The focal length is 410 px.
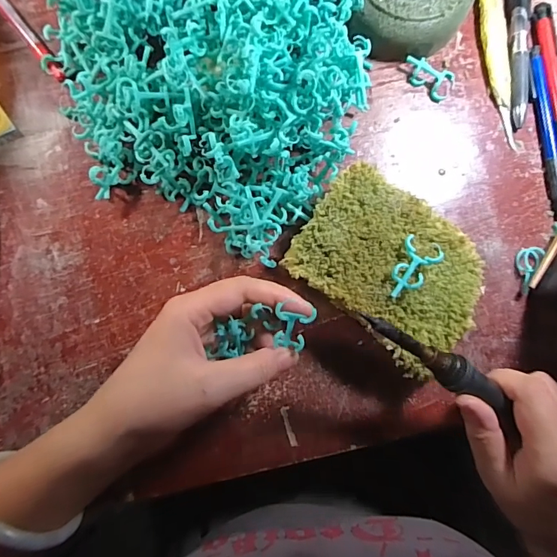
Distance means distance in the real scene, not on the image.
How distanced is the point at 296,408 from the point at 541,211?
243 millimetres

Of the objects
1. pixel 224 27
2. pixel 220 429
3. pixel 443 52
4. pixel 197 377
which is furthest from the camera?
pixel 443 52

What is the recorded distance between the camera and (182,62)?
0.269m

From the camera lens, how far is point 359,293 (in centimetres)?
26.8

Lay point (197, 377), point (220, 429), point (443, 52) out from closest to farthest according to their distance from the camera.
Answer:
point (197, 377) → point (220, 429) → point (443, 52)

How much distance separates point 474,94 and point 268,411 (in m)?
0.293

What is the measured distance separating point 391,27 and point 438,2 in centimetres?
3.6

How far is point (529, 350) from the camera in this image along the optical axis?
0.314m

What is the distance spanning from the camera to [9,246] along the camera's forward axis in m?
0.297

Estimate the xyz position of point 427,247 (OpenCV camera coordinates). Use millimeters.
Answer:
(99, -21, 274)

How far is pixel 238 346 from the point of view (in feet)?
0.891

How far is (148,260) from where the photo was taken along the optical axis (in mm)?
303

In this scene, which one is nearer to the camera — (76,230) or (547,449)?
(547,449)

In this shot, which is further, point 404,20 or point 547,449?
point 404,20

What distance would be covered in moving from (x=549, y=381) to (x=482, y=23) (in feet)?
0.894

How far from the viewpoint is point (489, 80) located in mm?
325

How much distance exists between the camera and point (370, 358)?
310 millimetres

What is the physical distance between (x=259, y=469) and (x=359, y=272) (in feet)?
0.521

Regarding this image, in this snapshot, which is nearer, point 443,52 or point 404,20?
point 404,20

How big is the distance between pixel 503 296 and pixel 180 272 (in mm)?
247

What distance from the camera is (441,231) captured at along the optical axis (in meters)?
0.276

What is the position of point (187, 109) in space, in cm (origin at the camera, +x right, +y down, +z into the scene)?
(-5.9, -11.1, 27.0)

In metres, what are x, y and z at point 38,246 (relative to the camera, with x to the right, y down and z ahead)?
(-0.173, -0.023, 0.298)
